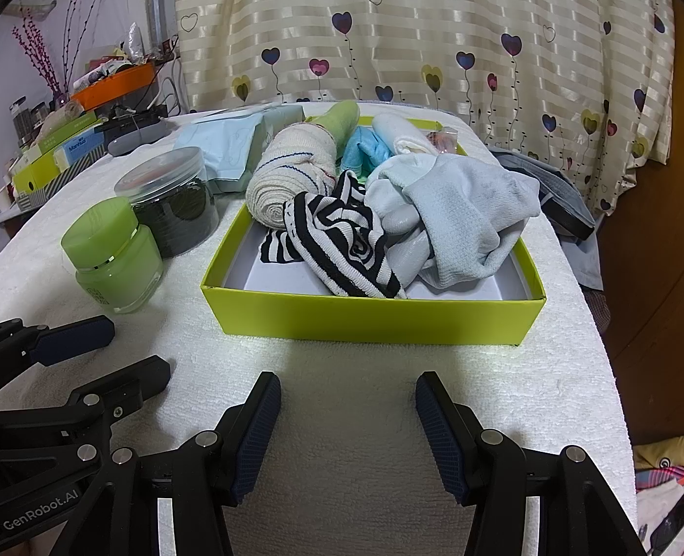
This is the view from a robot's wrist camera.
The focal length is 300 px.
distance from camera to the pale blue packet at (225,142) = 0.216 metres
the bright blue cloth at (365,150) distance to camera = 0.203 metres
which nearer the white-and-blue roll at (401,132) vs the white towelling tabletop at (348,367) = the white towelling tabletop
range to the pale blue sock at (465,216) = 0.119 metres
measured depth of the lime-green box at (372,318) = 0.120 metres
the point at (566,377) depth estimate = 0.115 metres
